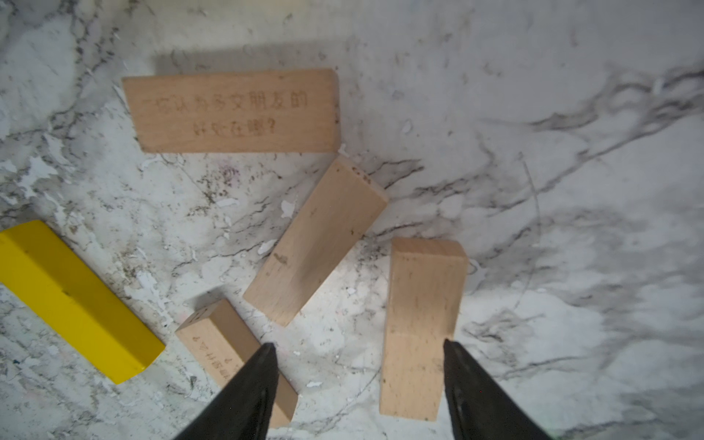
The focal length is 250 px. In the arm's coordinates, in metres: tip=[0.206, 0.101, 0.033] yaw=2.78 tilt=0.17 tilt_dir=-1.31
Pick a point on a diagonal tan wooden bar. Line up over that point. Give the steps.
Diagonal tan wooden bar: at (315, 244)
Going straight down, the gripper lands at: (361, 304)
Gap right in the image ≈ -0.017 m
Gap up in the image ≈ 0.037 m
Image right, in the arm's axes = (cos(yaw), sin(yaw)) = (cos(2.78), sin(2.78)) = (-0.935, 0.354)
Image up, in the arm's axes = (-sin(yaw), cos(yaw)) = (-0.354, -0.935)
Move = gap right × image right + gap up × image up = -0.017 × (-0.935, 0.354) + 0.037 × (-0.354, -0.935) = (0.003, -0.041) m
New position = tip + move = (0.206, 0.101) + (0.003, -0.041) = (0.209, 0.060) m
Distance to move = √(0.003² + (-0.041)²) = 0.041 m
Lined up to begin with (within 0.02 m)? 0.041 ≥ 0.02, so no
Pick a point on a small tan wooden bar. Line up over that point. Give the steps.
Small tan wooden bar: at (231, 355)
Going straight down, the gripper lands at: (361, 304)
Gap right in the image ≈ -0.065 m
Gap up in the image ≈ -0.023 m
Image right, in the arm's axes = (cos(yaw), sin(yaw)) = (cos(2.78), sin(2.78)) = (-0.935, 0.354)
Image up, in the arm's axes = (-sin(yaw), cos(yaw)) = (-0.354, -0.935)
Move = gap right × image right + gap up × image up = -0.065 × (-0.935, 0.354) + (-0.023) × (-0.354, -0.935) = (0.069, -0.002) m
New position = tip + move = (0.206, 0.101) + (0.069, -0.002) = (0.275, 0.099) m
Distance to move = √(0.069² + (-0.002)²) = 0.069 m
Lined up to begin with (within 0.02 m)? 0.069 ≥ 0.02, so no
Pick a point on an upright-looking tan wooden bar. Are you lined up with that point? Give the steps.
Upright-looking tan wooden bar: at (422, 324)
Going straight down, the gripper lands at: (361, 304)
Gap right in the image ≈ 0.027 m
Gap up in the image ≈ 0.004 m
Image right, in the arm's axes = (cos(yaw), sin(yaw)) = (cos(2.78), sin(2.78)) = (-0.935, 0.354)
Image up, in the arm's axes = (-sin(yaw), cos(yaw)) = (-0.354, -0.935)
Move = gap right × image right + gap up × image up = 0.027 × (-0.935, 0.354) + 0.004 × (-0.354, -0.935) = (-0.027, 0.006) m
New position = tip + move = (0.206, 0.101) + (-0.027, 0.006) = (0.179, 0.107) m
Distance to move = √((-0.027)² + 0.006²) = 0.028 m
Lined up (within 0.02 m)? 0.028 ≥ 0.02, so no
